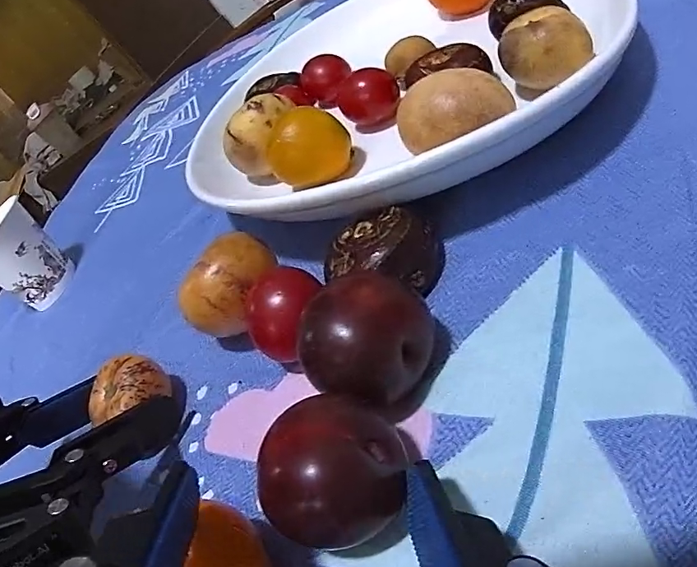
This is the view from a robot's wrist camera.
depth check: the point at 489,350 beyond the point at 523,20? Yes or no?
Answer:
no
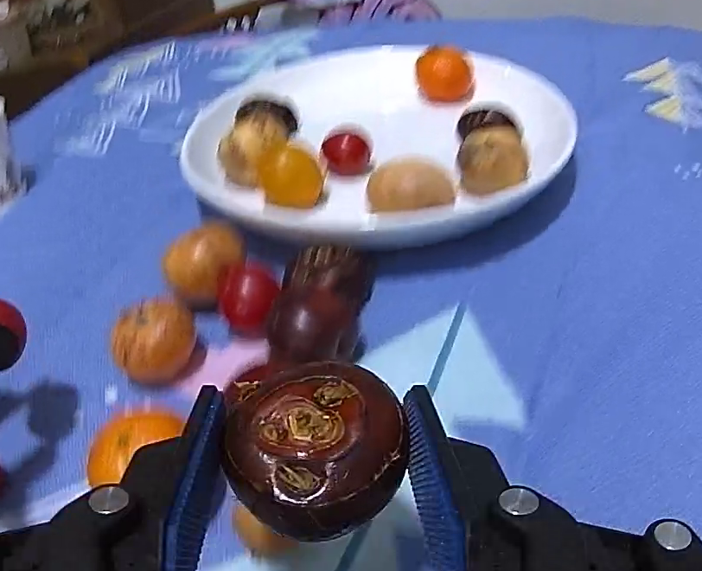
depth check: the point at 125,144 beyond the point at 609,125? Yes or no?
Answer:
yes
